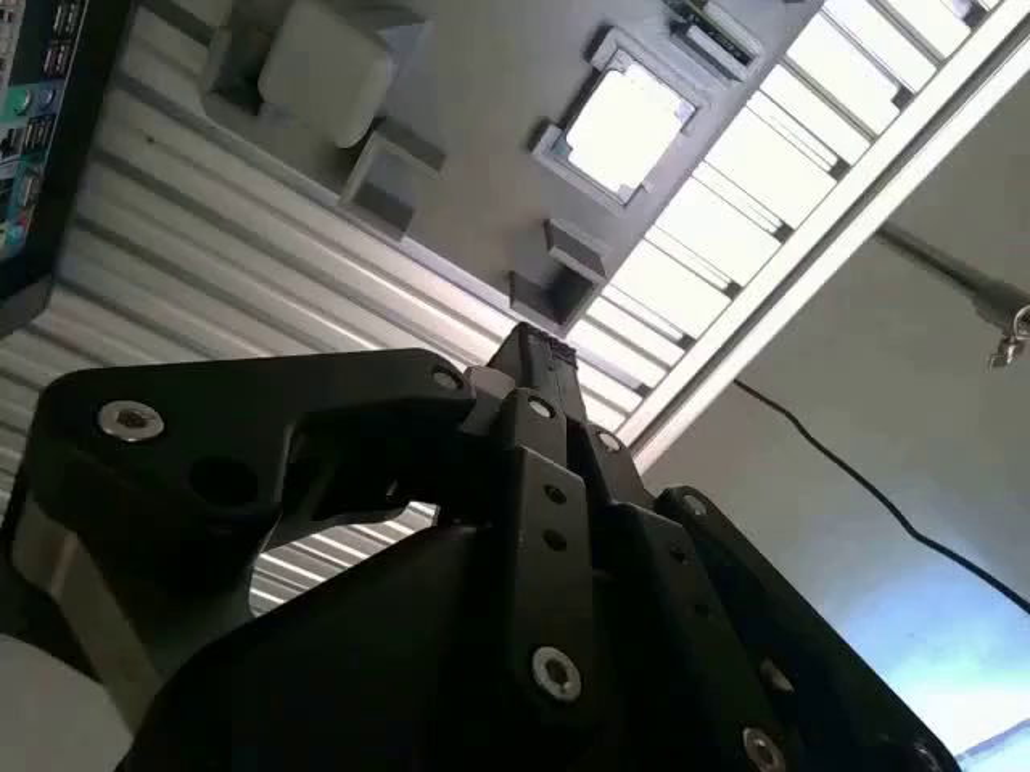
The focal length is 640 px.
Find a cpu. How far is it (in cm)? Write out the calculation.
Pixel: (625, 127)
Opposite edges: (589, 177), (658, 81)
Size in pixels = sqrt((658 - 589)^2 + (177 - 81)^2) = 118 px
Real size: about 5.1 cm
Distance = focal length * real size / size in pixels = 640 * 5.1 / 118 = 27.7 cm
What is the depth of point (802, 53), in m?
0.296
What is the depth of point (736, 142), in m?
0.317
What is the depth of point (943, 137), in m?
0.314
